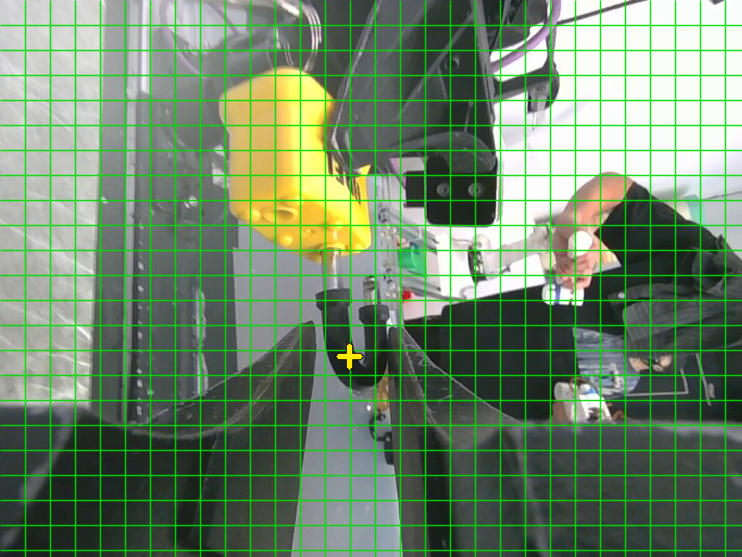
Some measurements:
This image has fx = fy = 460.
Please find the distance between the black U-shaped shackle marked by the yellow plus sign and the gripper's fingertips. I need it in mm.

20 mm.

